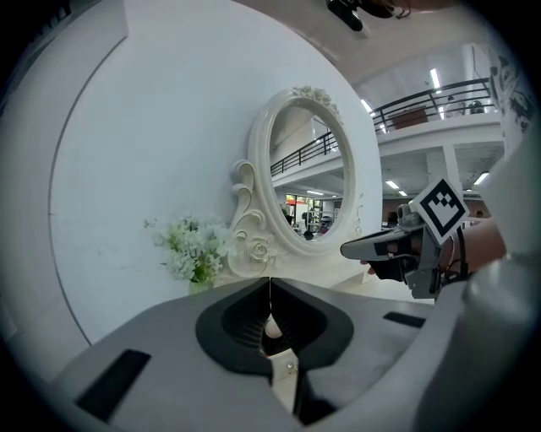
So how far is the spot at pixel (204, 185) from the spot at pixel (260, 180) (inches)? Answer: 6 in
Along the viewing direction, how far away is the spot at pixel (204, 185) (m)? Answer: 0.32 m
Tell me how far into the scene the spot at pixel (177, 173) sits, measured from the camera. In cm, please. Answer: 28 cm
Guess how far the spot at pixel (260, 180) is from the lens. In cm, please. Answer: 32 cm
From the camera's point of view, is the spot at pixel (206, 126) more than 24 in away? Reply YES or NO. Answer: NO
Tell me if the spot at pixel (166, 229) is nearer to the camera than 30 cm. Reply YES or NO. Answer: YES
